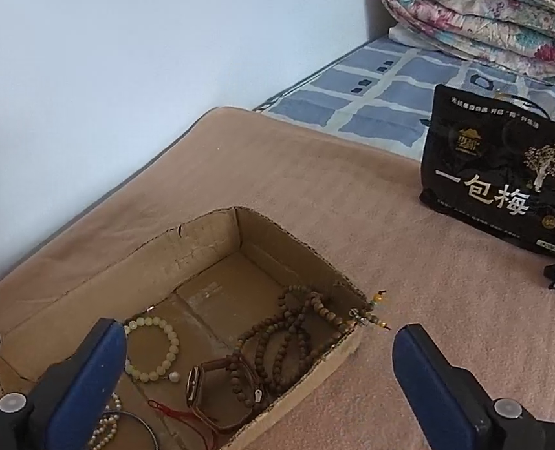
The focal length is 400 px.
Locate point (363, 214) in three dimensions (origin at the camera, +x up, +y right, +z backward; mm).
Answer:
(12, 100, -452)

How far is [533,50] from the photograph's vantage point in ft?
2.610

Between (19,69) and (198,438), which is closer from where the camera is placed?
(198,438)

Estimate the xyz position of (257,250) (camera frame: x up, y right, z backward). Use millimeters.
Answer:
(-25, -19, -385)

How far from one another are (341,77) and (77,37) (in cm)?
58.3

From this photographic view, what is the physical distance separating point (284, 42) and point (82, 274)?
57.7 cm

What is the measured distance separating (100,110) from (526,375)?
0.551 meters

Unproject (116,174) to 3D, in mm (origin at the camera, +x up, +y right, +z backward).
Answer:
(69, -221, -512)

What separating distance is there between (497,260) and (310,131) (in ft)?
1.068

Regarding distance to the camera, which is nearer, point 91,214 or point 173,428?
point 173,428

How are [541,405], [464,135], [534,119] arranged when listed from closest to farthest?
[541,405]
[534,119]
[464,135]

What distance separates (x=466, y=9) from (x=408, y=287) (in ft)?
2.790

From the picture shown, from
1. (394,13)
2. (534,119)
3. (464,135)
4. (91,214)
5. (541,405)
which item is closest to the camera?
(541,405)

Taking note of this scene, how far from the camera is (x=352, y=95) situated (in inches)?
29.24

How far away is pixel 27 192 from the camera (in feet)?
1.321

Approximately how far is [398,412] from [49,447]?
0.275 meters

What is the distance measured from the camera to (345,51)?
3.142 feet

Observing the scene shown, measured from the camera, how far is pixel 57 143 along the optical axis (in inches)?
16.48

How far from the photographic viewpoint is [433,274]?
38.0cm

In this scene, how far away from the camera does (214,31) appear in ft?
1.847

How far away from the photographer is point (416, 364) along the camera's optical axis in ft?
0.321

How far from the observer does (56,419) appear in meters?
0.068

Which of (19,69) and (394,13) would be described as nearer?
(19,69)
